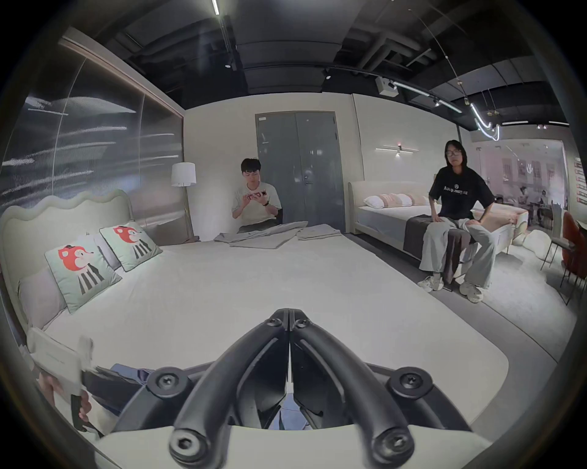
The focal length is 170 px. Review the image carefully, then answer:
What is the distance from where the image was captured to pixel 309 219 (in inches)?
121.35

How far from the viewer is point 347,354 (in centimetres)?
6.2

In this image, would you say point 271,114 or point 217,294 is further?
point 271,114

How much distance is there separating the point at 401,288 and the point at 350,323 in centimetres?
23.6

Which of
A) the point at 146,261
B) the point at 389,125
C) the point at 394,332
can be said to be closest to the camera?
the point at 394,332

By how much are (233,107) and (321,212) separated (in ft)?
8.340

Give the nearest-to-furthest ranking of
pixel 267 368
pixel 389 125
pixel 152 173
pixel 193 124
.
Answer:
pixel 267 368, pixel 152 173, pixel 193 124, pixel 389 125

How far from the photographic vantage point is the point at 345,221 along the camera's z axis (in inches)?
124.39

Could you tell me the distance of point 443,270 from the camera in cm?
106.1

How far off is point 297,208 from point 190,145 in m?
2.312

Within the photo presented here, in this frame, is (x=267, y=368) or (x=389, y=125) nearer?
(x=267, y=368)

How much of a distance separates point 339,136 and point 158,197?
10.152 feet

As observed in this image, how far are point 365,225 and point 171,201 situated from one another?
119.83 inches

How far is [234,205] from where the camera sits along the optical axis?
5.797 feet

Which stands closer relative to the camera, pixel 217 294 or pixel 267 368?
pixel 267 368

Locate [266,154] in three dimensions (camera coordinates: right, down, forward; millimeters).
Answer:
(-467, -1388, 2734)

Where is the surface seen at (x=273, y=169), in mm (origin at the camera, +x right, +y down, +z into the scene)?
(-341, -1131, 2807)

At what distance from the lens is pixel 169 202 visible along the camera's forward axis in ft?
6.976

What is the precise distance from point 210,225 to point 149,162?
1.505 metres

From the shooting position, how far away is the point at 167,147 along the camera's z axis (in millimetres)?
2038

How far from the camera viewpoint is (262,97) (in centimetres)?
246.9

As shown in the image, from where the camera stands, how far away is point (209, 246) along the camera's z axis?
119.2 cm

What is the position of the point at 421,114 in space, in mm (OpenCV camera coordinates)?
(3048, -2897, 2724)
